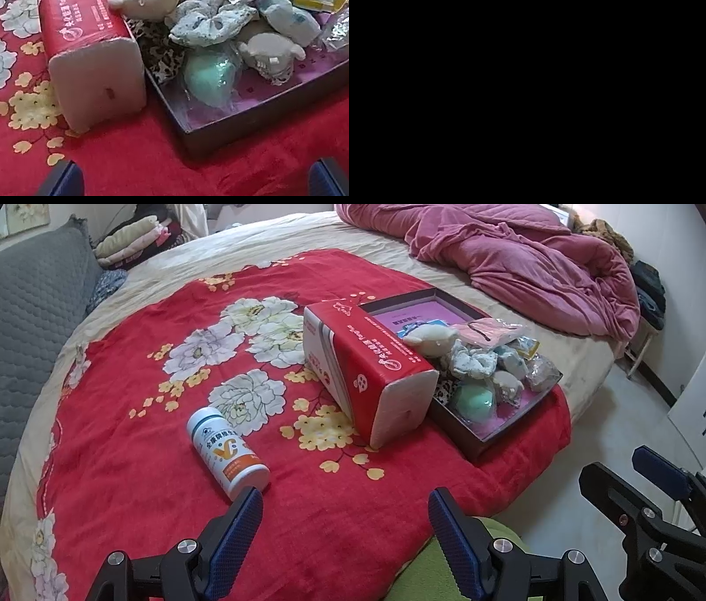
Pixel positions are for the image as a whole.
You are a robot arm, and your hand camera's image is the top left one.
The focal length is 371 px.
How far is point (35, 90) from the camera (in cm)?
35.6
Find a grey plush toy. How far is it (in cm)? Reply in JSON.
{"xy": [155, 0], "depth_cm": 29.7}
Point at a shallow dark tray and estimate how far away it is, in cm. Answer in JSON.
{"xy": [293, 101], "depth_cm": 29.4}
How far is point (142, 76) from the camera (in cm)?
31.4
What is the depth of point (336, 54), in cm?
31.8
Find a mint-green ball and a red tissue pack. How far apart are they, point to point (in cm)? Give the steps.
Mint-green ball: at (212, 69), depth ≈ 29.4 cm
Red tissue pack: at (81, 18), depth ≈ 30.0 cm
Gap in the image plane ≈ 11.7 cm
Depth gap = 30.0 − 29.4 = 0.6 cm
Total distance = √(gap in the image plane² + depth gap²) = √(11.7² + 0.6²) = 11.7 cm
